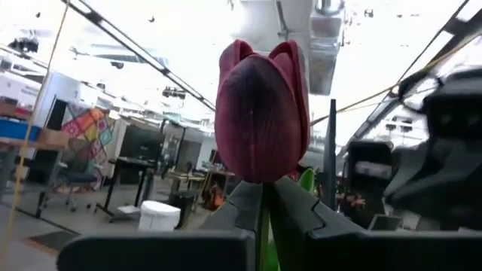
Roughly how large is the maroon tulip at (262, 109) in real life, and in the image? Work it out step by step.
Actual span ≈ 4.0 cm
Endpoints: (262, 56), (262, 181)
Span in pixels = 181 − 56 = 125 px
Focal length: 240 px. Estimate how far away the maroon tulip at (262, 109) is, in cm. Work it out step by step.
Depth = focal length × actual span / span in pixels = 240 × 4.0 / 125 = 7.7 cm
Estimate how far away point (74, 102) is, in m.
4.71
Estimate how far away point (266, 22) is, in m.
3.27
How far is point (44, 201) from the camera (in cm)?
329.1
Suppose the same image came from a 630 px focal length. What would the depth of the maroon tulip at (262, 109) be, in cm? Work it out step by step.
Depth = focal length × actual span / span in pixels = 630 × 4.0 / 125 = 20.2 cm
